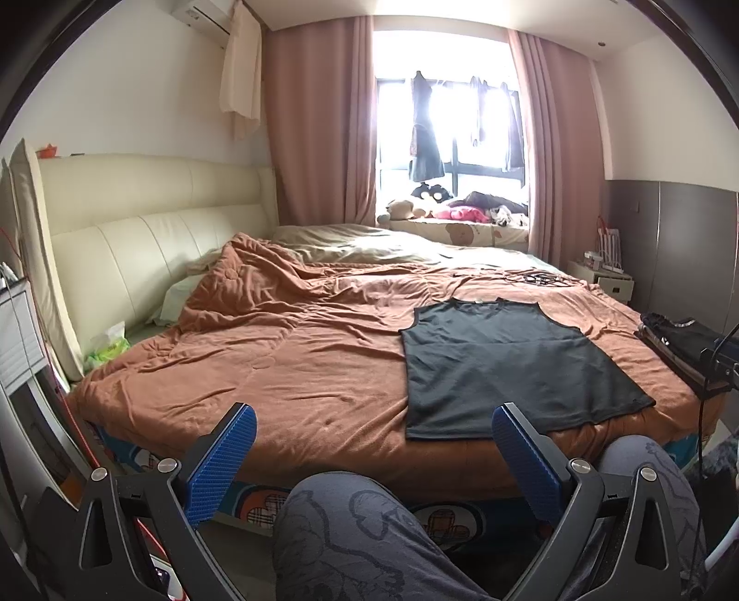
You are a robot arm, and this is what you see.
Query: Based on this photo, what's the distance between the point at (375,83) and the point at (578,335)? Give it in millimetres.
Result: About 1830 mm.
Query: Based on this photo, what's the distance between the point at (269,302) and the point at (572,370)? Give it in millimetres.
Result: About 818 mm.
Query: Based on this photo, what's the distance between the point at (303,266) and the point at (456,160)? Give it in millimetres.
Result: About 2027 mm.
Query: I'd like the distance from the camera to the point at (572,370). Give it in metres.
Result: About 0.459 m.
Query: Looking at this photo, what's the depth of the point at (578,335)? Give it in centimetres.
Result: About 58.9 cm.
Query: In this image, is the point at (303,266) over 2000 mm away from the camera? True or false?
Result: False.
